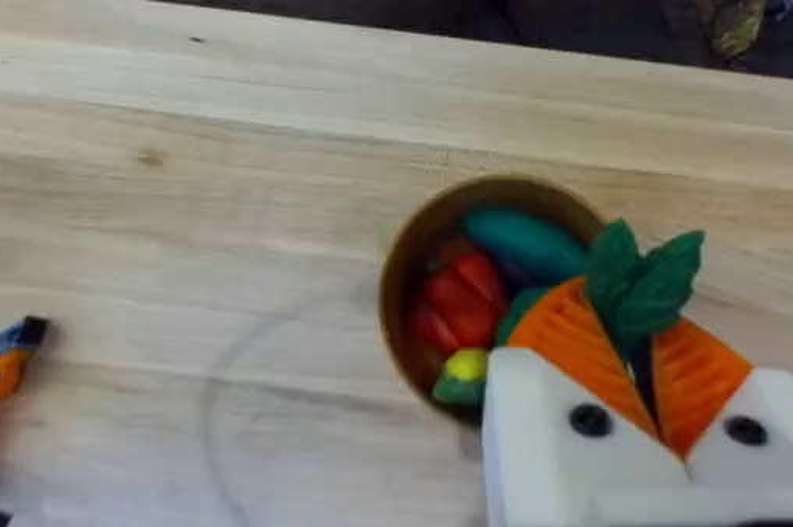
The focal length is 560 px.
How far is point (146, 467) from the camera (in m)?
0.373
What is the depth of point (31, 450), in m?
0.374
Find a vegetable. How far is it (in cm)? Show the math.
Position in the image: (520, 239)
Edges: (512, 264), (538, 218)
Size in the image = sqrt((538 - 512)^2 + (264 - 218)^2) = 53 px
True size: about 3.0 cm
Distance = focal length * true size / size in the image = 560 * 3.0 / 53 = 31.7 cm
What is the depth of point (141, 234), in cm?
40.1
